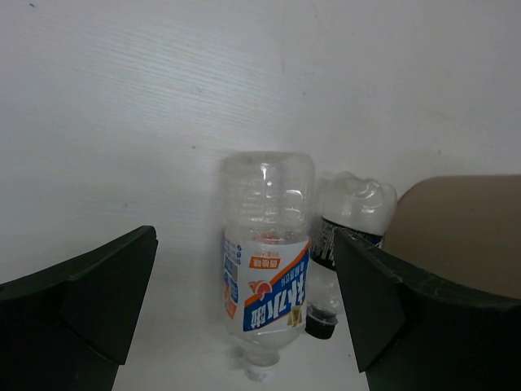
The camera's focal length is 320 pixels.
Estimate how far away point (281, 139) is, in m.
0.30
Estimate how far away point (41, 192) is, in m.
0.24
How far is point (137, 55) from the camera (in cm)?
25.8
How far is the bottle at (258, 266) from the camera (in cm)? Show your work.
True size ≈ 6.8 cm
Edges: (224, 266), (306, 266)
Size in the image = 306 - 224 = 82 px
Distance = focal length · true size / size in the image = 320 · 6.8 / 82 = 26.5 cm
